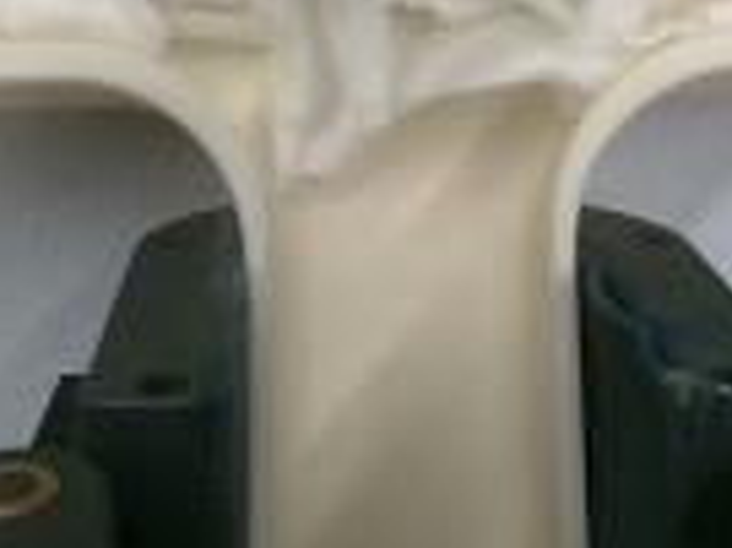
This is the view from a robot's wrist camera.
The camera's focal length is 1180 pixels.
Prompt: Does the spot at pixel (2, 453) lie farther from the camera than the spot at pixel (631, 46)?
A) Yes
B) No
Response: B)

Prompt: The spot at pixel (582, 485) is how far from the camera?
A) 18.5 cm
B) 12.9 cm
C) 9.0 cm
Response: C)

Prompt: The spot at pixel (176, 431) closer than the spot at pixel (122, 230)?
A) No
B) Yes
Response: B)

Prompt: Please verify whether the lens is less than 5 cm from the spot at pixel (528, 366).
A) No
B) Yes
Response: A)

Prompt: What distance separates the spot at pixel (165, 306) from the camera?
A) 8.3 cm
B) 17.0 cm
C) 70.4 cm
D) 34.6 cm
Response: A)

